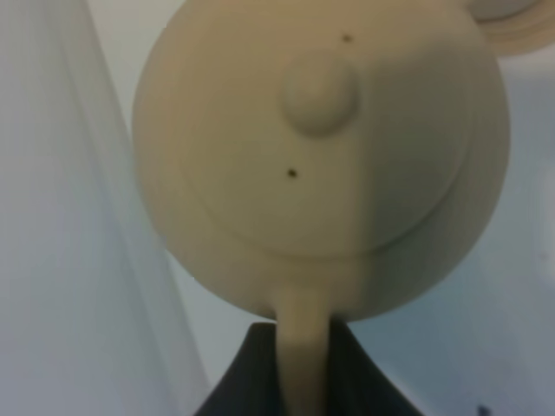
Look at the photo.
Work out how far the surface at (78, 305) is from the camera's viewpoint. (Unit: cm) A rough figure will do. 33 cm
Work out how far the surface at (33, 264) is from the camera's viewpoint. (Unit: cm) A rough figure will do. 32 cm
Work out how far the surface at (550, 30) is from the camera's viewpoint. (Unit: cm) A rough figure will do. 18 cm
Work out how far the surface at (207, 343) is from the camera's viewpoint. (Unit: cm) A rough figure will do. 32 cm
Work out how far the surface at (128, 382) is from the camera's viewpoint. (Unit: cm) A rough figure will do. 34 cm
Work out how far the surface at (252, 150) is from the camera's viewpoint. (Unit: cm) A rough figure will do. 10 cm
